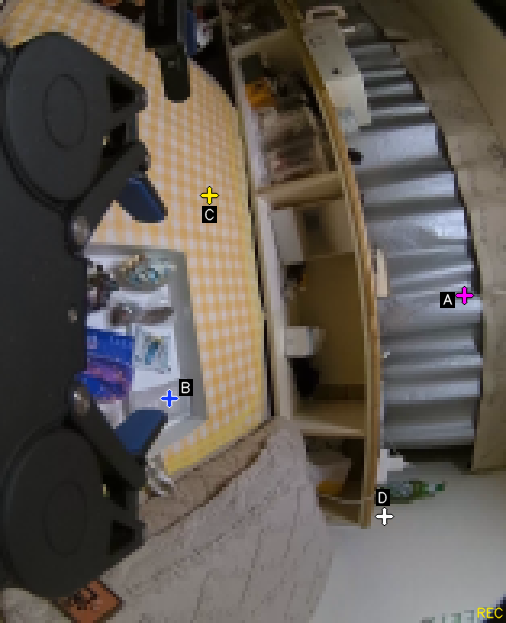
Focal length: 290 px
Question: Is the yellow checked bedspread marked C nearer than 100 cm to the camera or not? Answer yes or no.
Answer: yes

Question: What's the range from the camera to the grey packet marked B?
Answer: 47.9 cm

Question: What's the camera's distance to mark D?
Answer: 69.0 cm

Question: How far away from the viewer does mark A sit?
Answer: 76.7 cm

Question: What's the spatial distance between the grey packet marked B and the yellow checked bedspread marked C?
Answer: 46.7 cm

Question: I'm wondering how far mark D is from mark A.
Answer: 79.2 cm

